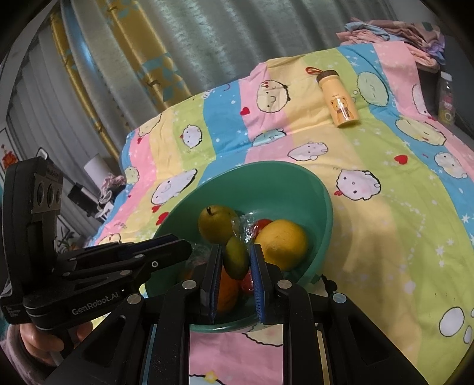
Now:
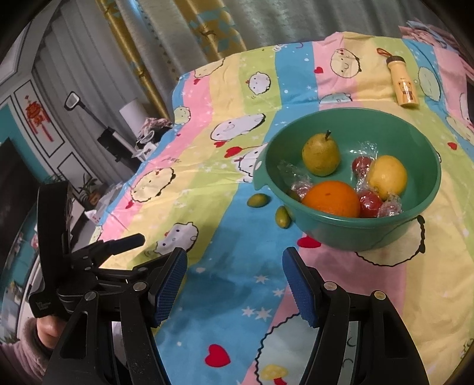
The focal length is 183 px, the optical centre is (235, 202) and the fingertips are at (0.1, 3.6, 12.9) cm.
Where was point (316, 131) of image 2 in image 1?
[215, 199]
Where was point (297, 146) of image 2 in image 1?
[195, 219]
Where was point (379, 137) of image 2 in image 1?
[283, 191]
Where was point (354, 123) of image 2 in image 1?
[255, 180]
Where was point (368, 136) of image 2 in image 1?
[272, 191]
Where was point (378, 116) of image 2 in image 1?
[278, 169]
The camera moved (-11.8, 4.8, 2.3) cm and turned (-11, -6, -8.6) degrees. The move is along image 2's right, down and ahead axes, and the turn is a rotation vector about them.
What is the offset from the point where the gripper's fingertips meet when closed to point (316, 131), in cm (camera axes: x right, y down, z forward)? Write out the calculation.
Match in image 1: (215, 199)
Lens distortion: too large to triangulate
Estimated depth ≈ 23.7 cm
Right of the camera ≈ 12.0 cm
Down from the camera ≈ -10.5 cm
Offset = (right, down, depth) − fingertips = (12.0, -10.5, 23.7) − (0.1, 3.6, 12.9) = (11.9, -14.1, 10.8) cm
Between the fingers? no
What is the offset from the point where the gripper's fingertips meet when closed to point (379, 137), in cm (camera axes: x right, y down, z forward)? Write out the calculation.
Match in image 1: (283, 191)
Lens distortion: too large to triangulate
Estimated depth ≈ 18.8 cm
Right of the camera ≈ 20.4 cm
Down from the camera ≈ -9.3 cm
Offset = (right, down, depth) − fingertips = (20.4, -9.3, 18.8) − (0.1, 3.6, 12.9) = (20.3, -12.9, 5.9) cm
Between the fingers? no
